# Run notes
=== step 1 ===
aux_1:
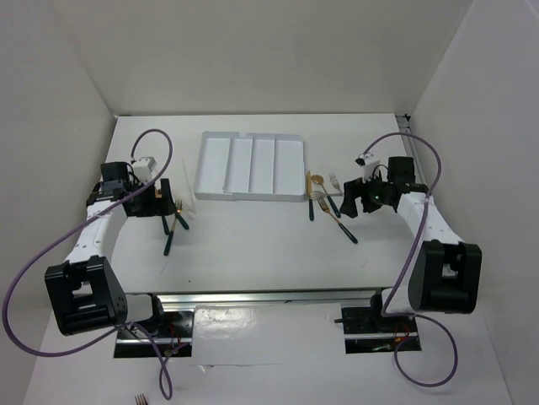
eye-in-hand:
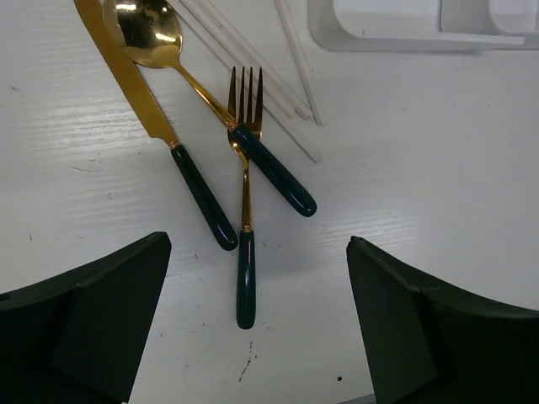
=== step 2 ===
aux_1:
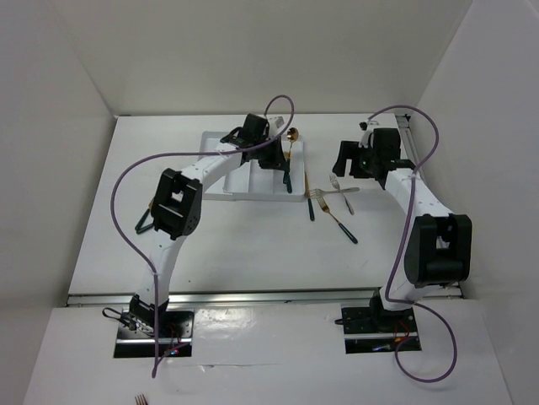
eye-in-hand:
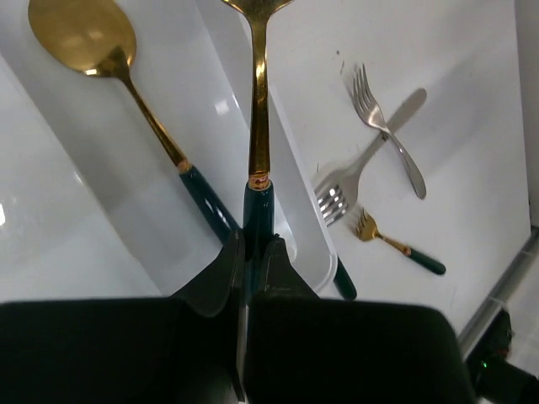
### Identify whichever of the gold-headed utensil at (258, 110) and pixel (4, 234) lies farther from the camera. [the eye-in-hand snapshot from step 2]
Pixel (4, 234)

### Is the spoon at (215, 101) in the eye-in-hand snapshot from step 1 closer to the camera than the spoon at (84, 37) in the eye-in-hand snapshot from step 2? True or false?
False

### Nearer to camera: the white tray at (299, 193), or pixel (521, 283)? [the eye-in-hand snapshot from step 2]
The white tray at (299, 193)

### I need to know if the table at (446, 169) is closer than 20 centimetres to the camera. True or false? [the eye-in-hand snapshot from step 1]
False

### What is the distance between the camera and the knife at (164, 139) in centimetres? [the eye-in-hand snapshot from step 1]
Roughly 22 centimetres

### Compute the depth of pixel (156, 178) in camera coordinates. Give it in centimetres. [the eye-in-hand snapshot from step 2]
Roughly 19 centimetres

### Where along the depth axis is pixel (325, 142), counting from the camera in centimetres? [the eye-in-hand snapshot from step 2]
Roughly 26 centimetres

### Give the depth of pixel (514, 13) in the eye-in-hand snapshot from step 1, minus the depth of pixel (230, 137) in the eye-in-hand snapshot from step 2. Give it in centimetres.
4 centimetres

